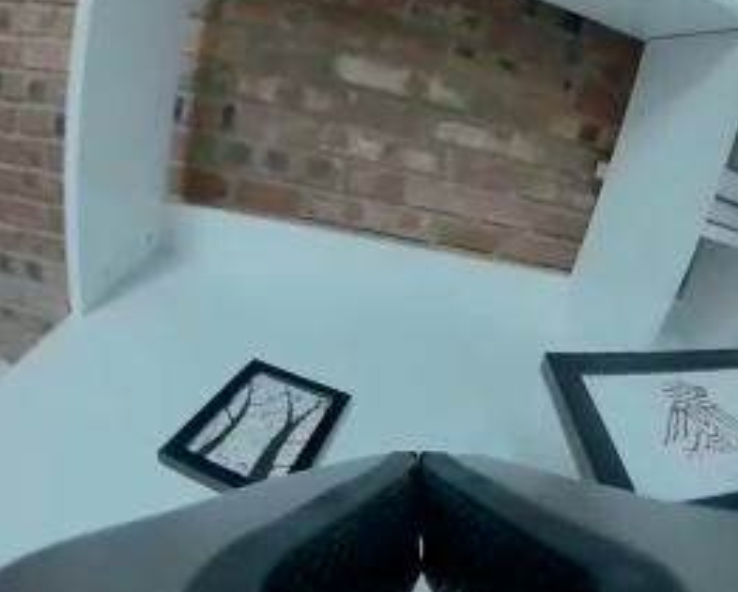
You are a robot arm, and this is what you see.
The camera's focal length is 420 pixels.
Prompt: Which object lies further away from the lens, the surface at (657,40) or the surface at (125,424)?
Response: surface at (657,40)

Prompt: At what distance from the camera does the surface at (302,139) appear? Give it in m. Roughly is fine. Leave out the unit.
Response: 0.68

Prompt: Need the closer of the surface at (195,266) and the surface at (626,303) to the camera.
Response: surface at (626,303)

Prompt: Now find how far the surface at (302,139) is from the surface at (626,303). Give it in m. Roughly is fine. Leave out the unit.
Response: 0.57

Prompt: Estimate the distance between the camera and the surface at (164,74). Give it in m. Roughly is fine. Leave out the unit.
Response: 0.52

Prompt: how far is the surface at (387,297) from the surface at (657,40) in real life
Give it in m. Roughly is fine. Leave out the unit.
Response: 0.60

Prompt: Let me know the depth of the surface at (387,297). Give it in m. Roughly is fine. Leave out the unit.
Response: 0.68

Prompt: In three-dimensional space, how far apart are the surface at (164,74) and the surface at (125,424)? Give it in m. Roughly is fine. Leave out the unit.
Response: 0.45

